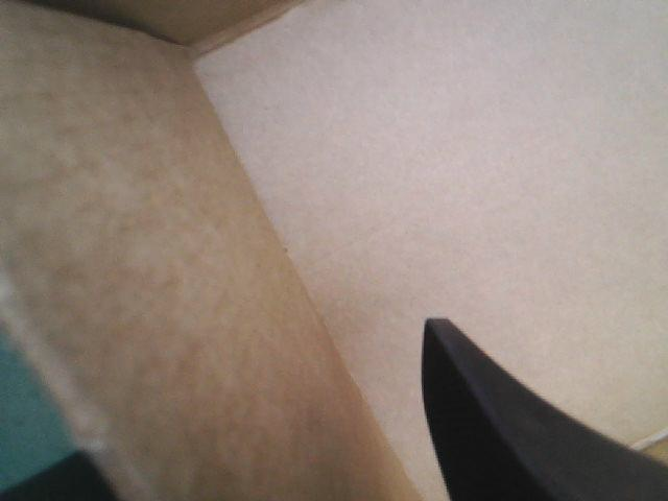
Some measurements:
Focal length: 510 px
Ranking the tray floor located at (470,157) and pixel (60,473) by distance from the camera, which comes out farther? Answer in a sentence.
Between the tray floor located at (470,157) and pixel (60,473), the one lying at greater depth is the tray floor located at (470,157).
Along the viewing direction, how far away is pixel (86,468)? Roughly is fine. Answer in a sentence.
The camera sees pixel (86,468) at a depth of 64 mm.
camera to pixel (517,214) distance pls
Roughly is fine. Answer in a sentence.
Along the camera's viewing axis, pixel (517,214) is 168 mm out.
